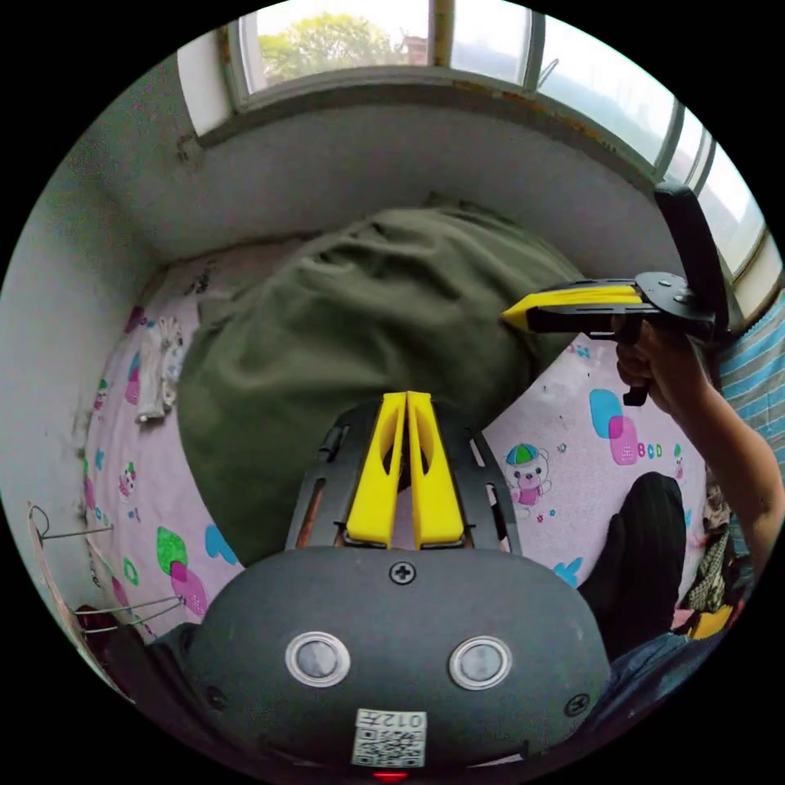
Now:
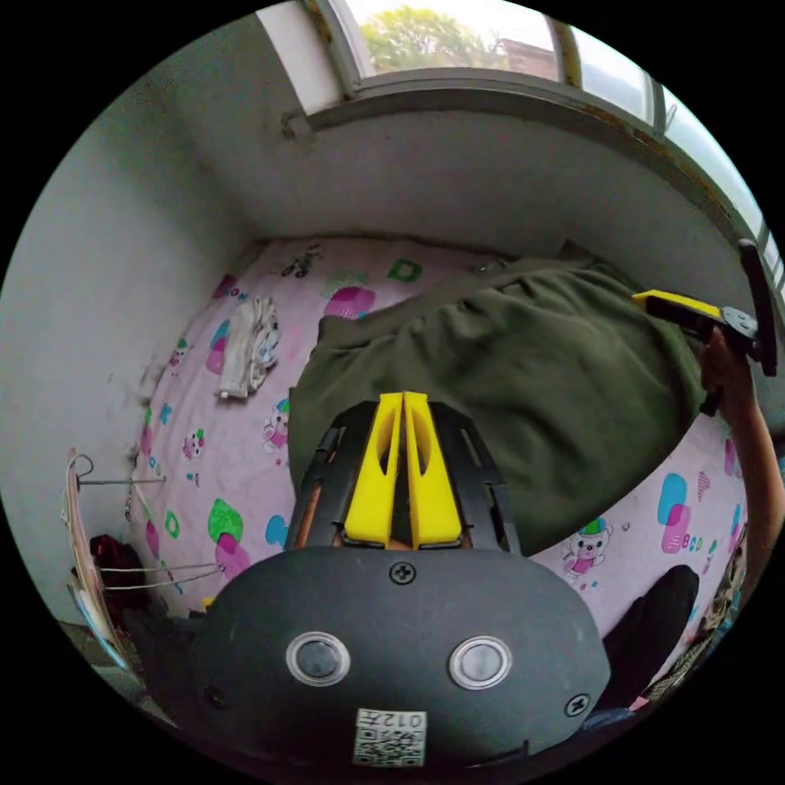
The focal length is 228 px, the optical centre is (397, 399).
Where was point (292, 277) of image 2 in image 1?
[193, 294]
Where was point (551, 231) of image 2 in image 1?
[424, 201]
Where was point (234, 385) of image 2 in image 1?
[150, 406]
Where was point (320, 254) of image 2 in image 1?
[217, 268]
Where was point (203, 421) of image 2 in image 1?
[131, 453]
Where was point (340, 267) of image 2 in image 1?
[235, 275]
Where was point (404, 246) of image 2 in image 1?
[292, 244]
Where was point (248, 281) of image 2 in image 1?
[154, 308]
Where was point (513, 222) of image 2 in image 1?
[388, 199]
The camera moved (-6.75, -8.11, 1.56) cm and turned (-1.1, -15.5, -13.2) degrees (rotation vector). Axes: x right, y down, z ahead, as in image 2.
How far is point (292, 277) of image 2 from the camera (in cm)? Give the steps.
Same point in image 1: (193, 294)
Lens distortion: too large to triangulate
Depth ≈ 66.3 cm
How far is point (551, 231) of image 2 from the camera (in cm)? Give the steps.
Same point in image 1: (424, 201)
Lens distortion: too large to triangulate
Depth ≈ 39.8 cm
